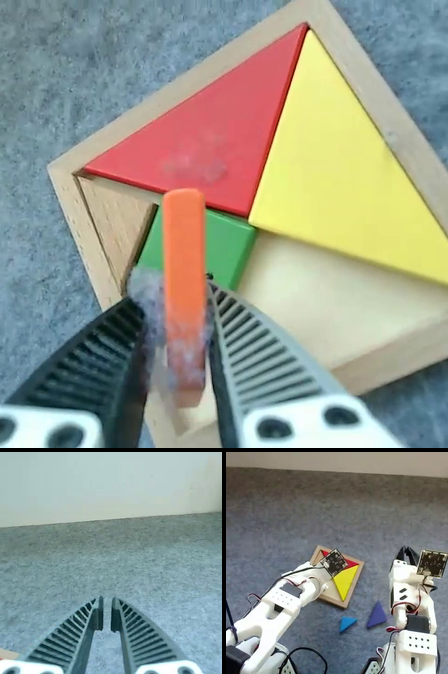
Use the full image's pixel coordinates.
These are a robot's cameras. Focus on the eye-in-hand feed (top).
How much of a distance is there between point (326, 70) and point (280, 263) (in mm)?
65

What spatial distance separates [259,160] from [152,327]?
0.065 meters

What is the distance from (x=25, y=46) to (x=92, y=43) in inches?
1.38

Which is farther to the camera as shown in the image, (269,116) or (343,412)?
(269,116)

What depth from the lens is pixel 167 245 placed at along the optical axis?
0.099 meters

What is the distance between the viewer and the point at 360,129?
134 millimetres

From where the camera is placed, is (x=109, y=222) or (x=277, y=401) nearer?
(x=277, y=401)

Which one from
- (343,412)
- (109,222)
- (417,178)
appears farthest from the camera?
(109,222)

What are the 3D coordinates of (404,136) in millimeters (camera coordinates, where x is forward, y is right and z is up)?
(131, 54, 27)

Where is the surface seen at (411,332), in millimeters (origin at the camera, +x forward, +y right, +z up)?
(129, 55, -32)

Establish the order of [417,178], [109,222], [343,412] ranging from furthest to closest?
[109,222] → [417,178] → [343,412]

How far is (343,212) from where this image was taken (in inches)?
5.19

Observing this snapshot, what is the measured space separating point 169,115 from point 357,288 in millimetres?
87

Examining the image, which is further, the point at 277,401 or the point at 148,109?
the point at 148,109

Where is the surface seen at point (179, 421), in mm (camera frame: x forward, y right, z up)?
(140, -15, -66)

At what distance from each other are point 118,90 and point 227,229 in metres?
0.078

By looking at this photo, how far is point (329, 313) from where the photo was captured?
13.6 centimetres

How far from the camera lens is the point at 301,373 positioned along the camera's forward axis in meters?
0.090

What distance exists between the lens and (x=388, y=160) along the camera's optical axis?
0.131 m

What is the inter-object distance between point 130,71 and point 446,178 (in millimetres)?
121

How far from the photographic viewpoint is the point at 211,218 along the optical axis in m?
0.142

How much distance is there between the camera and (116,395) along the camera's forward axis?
0.272ft

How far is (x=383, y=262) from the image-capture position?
0.417 ft
